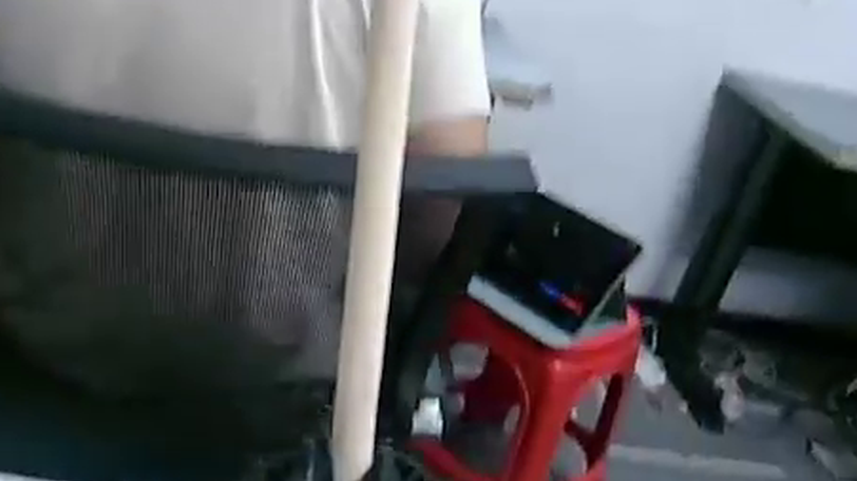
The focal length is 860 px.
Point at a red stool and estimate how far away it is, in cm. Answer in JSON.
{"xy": [542, 381], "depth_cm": 131.0}
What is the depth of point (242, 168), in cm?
53.4
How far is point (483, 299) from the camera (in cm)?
136.2
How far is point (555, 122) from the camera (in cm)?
202.8
